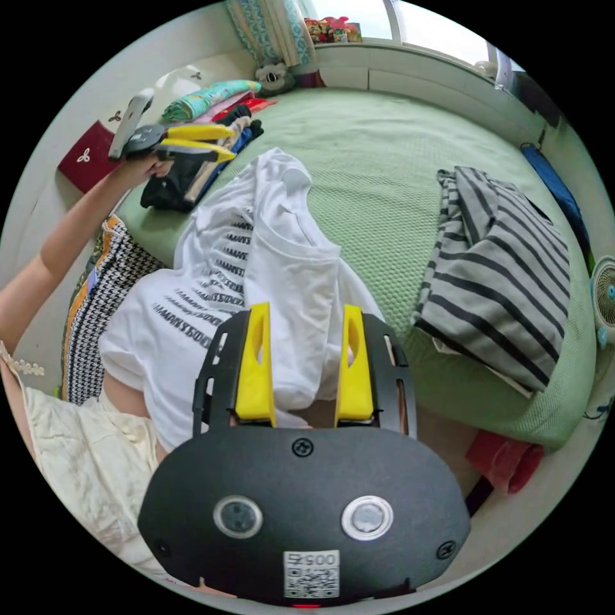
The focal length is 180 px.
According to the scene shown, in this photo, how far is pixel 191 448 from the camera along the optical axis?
0.040 metres

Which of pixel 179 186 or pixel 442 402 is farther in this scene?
pixel 179 186

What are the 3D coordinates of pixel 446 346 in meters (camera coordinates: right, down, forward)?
(0.144, 0.037, 0.156)

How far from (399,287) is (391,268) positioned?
0.026 m

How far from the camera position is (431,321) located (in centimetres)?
14.9

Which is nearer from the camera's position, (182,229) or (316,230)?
(316,230)

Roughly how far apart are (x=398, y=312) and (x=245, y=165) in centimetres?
50.0

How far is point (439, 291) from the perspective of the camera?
15.9 centimetres

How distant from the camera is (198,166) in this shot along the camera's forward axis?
12.64 inches

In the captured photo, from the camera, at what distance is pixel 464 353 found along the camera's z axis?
146 millimetres

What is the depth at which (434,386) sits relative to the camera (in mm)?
189

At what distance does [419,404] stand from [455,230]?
250 mm

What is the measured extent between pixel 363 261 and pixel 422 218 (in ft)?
0.435

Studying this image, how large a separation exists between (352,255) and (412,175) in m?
0.238

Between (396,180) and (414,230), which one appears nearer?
(414,230)

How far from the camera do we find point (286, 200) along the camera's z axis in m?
0.280

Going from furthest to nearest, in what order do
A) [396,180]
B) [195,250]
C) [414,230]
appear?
1. [195,250]
2. [396,180]
3. [414,230]

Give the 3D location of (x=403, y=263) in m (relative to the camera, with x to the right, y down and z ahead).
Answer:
(0.118, -0.060, 0.206)

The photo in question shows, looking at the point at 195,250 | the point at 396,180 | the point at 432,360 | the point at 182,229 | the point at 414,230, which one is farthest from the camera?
the point at 182,229

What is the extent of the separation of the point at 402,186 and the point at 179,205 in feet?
1.665

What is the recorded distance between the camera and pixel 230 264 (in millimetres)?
270

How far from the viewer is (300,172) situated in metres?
0.309

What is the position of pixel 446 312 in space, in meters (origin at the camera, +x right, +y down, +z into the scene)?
(0.136, 0.001, 0.148)
